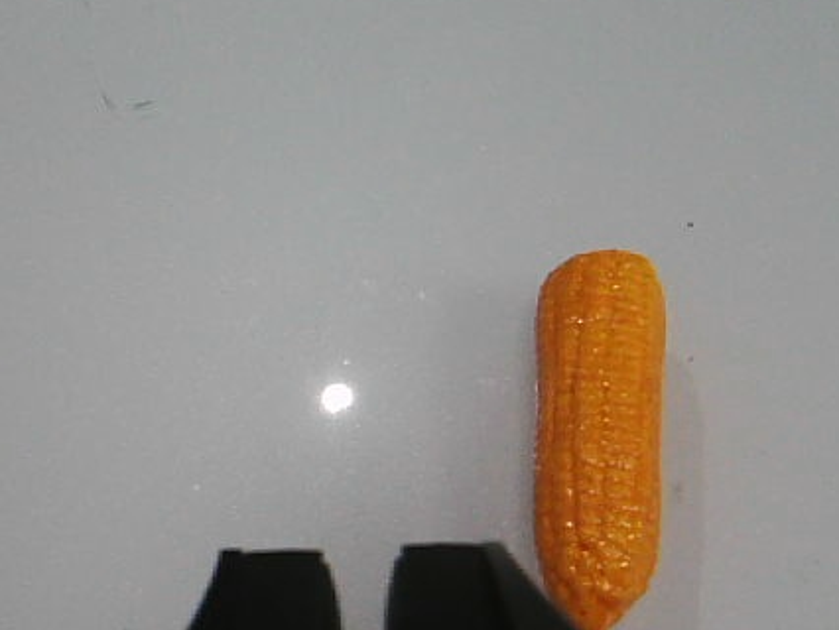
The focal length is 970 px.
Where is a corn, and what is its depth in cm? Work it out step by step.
Location: (603, 306)
Endpoints: (537, 443), (659, 444)
Size in pixels = √((659 - 537)² + (444 - 443)²) = 122 px
True size ≈ 3.8 cm
Distance from the camera = focal length × true size / size in pixels = 970 × 3.8 / 122 = 30.2 cm
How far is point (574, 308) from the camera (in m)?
0.331
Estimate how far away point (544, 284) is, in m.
0.353
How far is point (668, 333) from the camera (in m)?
0.367
